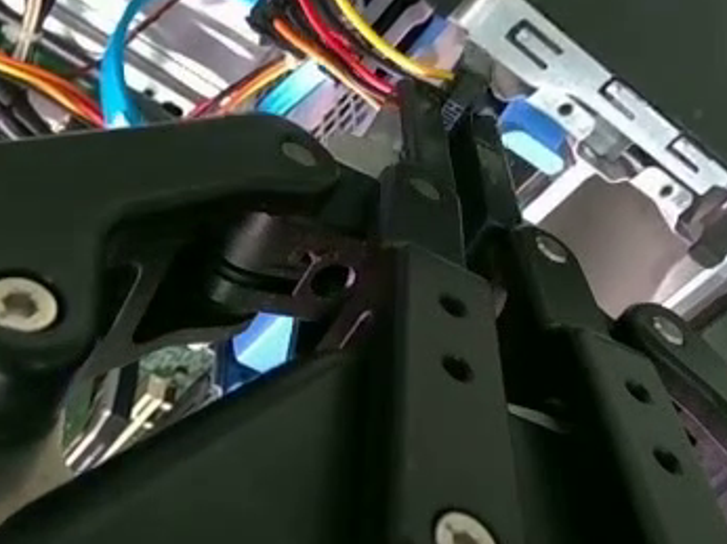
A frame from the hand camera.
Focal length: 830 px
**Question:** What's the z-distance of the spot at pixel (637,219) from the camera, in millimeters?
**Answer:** about 255 mm

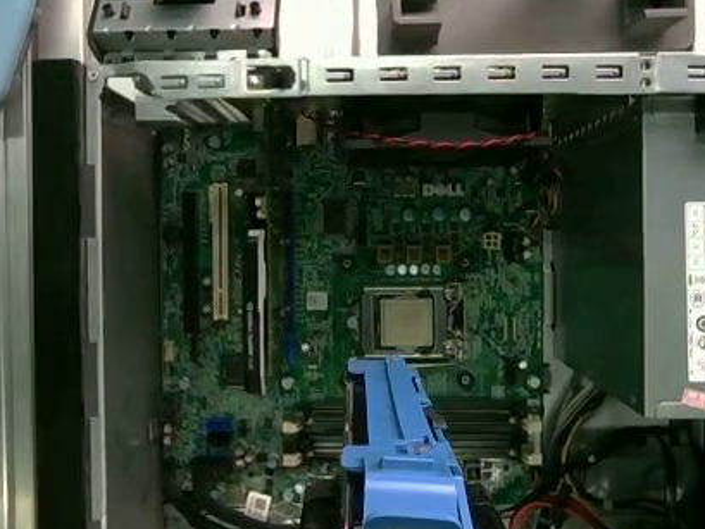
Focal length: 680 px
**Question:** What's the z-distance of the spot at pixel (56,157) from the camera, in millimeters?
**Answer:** about 281 mm

